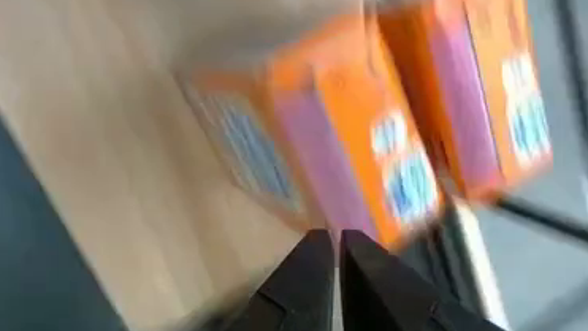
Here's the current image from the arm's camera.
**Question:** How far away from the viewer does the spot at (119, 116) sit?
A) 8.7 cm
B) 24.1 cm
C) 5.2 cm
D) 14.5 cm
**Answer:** B) 24.1 cm

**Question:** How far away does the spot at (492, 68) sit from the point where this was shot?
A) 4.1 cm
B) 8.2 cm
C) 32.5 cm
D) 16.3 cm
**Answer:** D) 16.3 cm

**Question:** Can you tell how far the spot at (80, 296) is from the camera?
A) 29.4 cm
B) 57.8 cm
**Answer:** A) 29.4 cm

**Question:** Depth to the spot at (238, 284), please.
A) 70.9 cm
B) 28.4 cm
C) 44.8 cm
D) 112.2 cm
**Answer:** B) 28.4 cm

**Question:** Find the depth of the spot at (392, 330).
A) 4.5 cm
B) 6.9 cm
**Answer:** B) 6.9 cm

